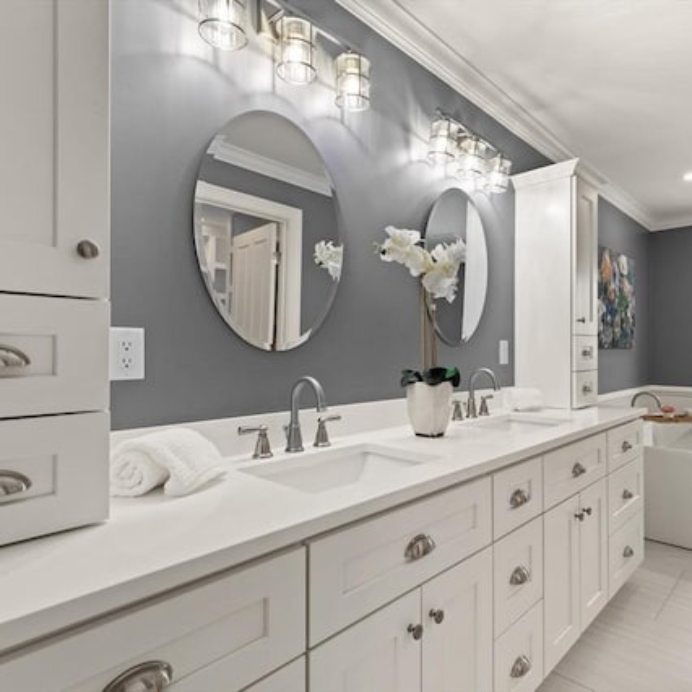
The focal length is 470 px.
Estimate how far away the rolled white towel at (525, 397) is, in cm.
236.5
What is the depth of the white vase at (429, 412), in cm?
163.8
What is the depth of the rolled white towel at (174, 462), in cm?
97.8
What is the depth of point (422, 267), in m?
1.672
